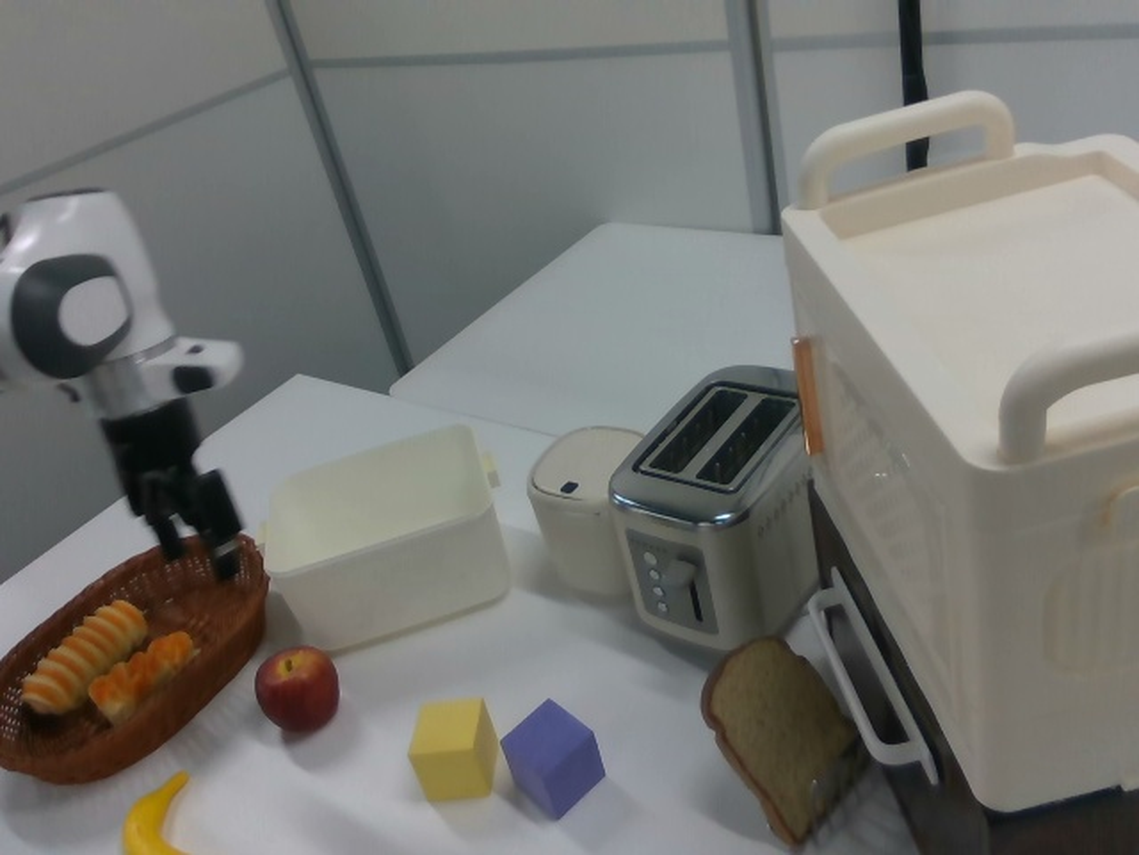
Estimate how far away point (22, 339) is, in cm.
77.1
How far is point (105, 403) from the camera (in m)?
0.89
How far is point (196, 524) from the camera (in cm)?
93.9
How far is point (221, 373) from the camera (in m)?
0.90
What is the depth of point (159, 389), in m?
0.90
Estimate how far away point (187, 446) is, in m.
0.93
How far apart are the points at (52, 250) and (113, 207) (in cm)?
7.4
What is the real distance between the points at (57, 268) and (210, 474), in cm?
21.4
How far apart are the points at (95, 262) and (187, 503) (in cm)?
22.7
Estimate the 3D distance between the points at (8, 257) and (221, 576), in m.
0.32
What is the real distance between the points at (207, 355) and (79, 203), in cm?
15.3
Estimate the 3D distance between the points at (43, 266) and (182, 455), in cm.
20.6
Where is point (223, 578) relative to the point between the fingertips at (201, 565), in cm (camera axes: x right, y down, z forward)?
3.2, 0.6, -3.9
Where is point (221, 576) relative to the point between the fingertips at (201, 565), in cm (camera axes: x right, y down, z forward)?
3.1, 0.4, -4.0
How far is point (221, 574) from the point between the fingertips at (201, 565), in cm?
5.1
